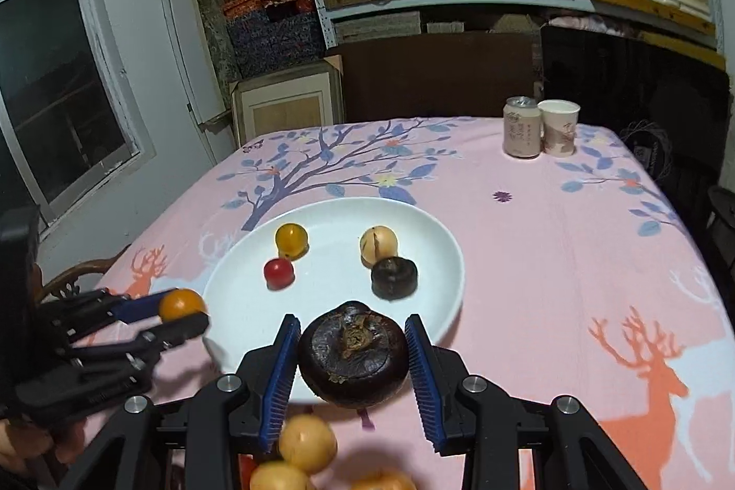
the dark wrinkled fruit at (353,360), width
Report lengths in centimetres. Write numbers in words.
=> Four centimetres
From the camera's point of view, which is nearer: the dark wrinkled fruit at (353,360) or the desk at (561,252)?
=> The dark wrinkled fruit
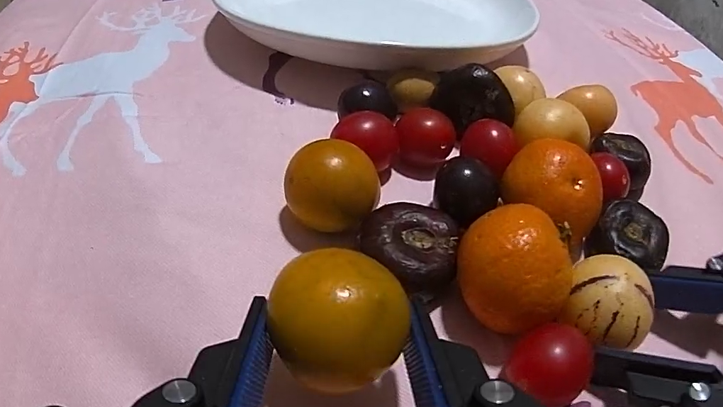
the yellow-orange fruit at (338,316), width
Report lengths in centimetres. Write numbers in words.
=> Four centimetres
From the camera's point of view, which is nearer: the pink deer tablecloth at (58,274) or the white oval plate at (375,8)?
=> The pink deer tablecloth
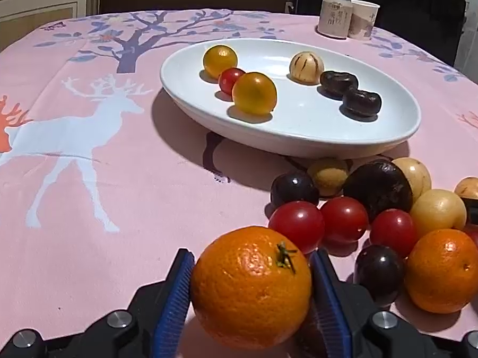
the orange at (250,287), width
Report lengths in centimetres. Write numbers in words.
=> Four centimetres
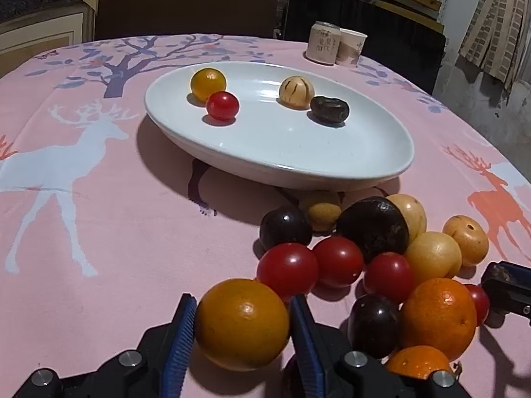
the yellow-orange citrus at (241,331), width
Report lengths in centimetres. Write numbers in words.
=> Four centimetres
